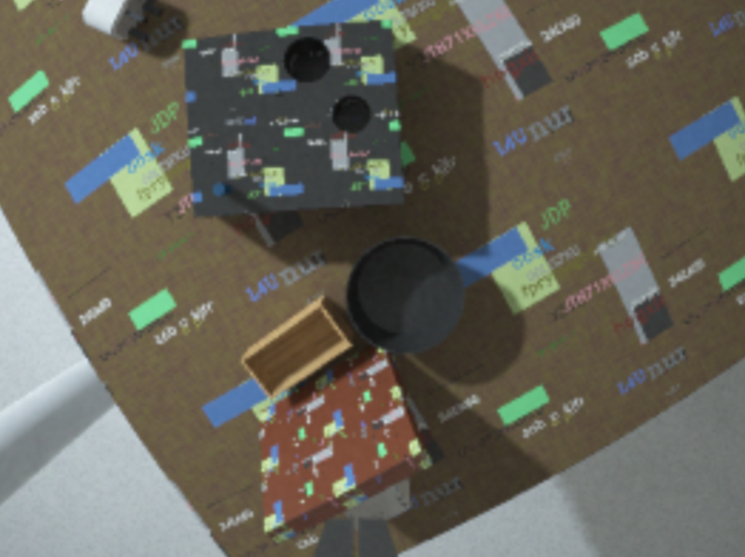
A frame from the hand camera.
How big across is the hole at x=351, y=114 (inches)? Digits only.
1.0
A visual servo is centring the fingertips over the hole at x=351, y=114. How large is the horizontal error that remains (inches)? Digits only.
4.8
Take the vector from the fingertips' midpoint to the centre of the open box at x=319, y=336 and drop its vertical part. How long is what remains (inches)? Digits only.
2.8
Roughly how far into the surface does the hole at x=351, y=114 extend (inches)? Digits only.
1.6
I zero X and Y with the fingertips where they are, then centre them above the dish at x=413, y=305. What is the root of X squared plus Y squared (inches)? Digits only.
0.8
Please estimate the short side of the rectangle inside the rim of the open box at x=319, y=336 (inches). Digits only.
1.3
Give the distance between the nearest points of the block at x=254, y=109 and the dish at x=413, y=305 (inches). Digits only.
0.9
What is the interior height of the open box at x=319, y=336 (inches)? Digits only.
1.2
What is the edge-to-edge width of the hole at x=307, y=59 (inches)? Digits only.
1.2
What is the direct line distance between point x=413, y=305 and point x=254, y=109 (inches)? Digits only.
7.0
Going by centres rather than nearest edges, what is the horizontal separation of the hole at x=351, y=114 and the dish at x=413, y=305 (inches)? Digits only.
5.0
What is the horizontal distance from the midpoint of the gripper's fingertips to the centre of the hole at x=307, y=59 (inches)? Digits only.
6.5
